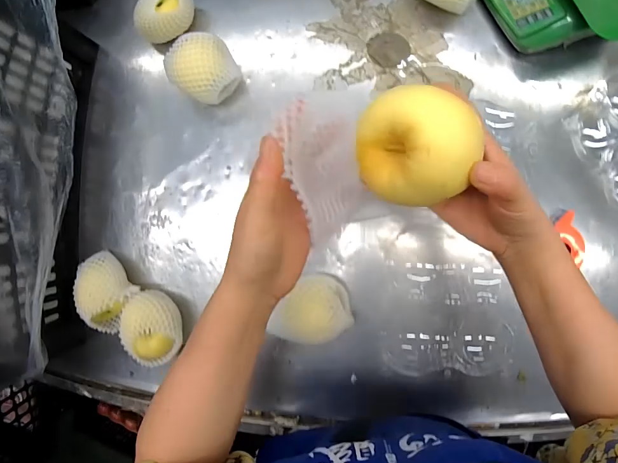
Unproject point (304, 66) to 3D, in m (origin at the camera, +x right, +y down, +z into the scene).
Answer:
(-0.015, -0.230, 0.516)

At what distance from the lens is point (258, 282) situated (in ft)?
0.89

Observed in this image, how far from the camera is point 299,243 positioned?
0.29 meters

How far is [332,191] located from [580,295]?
0.22 meters

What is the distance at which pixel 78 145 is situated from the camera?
543 mm

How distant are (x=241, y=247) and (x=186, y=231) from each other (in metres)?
0.31

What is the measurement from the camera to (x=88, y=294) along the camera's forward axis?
455 mm

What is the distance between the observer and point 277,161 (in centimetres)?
23.7

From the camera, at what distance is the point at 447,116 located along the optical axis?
0.20m

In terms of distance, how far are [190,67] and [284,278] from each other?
0.32m

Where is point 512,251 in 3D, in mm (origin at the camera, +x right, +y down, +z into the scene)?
(156, 13, 274)

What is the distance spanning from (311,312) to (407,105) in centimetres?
29.7

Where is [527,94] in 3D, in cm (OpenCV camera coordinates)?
(31.0, -21.3, 48.9)

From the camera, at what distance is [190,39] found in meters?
0.45

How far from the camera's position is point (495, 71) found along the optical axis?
490mm

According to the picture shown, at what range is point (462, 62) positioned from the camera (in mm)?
493

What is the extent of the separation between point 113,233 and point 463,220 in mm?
489
